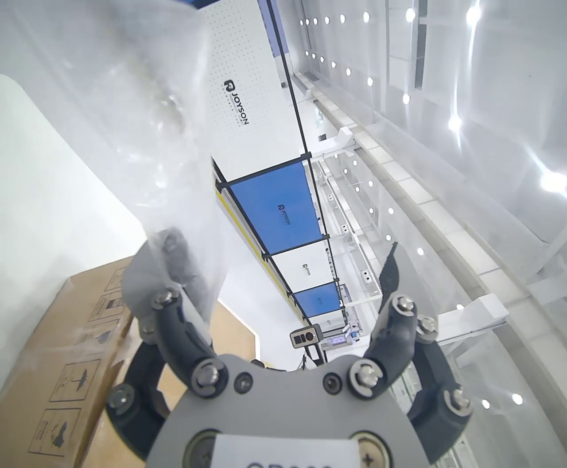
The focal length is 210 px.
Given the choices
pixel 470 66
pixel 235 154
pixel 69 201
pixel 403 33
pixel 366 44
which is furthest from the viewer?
pixel 366 44

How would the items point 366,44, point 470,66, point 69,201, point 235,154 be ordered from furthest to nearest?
point 366,44 > point 470,66 > point 235,154 > point 69,201

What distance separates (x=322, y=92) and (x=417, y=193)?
4717 millimetres

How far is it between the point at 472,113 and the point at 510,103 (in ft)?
2.204

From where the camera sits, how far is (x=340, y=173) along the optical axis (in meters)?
6.875

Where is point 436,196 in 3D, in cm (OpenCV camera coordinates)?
(351.5, -88.7, 492.4)

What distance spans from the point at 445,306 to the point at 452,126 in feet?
13.488

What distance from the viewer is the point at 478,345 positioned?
14.076 ft

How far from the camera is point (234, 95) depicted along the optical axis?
1948 mm

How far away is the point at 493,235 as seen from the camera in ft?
12.440

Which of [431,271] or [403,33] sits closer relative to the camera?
[403,33]

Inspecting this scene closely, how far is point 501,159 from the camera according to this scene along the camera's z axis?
3.326 m

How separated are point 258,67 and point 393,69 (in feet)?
15.025

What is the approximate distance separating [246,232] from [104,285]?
9.500 feet

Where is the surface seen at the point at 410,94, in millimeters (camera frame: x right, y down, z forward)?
(2800, -3192, 4644)

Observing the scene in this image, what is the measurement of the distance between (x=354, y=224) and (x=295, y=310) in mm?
3364

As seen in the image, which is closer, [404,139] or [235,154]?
[235,154]

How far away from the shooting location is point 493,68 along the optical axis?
2907mm

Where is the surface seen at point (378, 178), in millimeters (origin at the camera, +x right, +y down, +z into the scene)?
(2592, -1588, 6020)

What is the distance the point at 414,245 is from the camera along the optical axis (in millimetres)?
5591

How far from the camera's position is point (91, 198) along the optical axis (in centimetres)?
36.0

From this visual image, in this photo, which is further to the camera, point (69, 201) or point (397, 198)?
point (397, 198)

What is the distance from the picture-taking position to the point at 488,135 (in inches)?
133.50
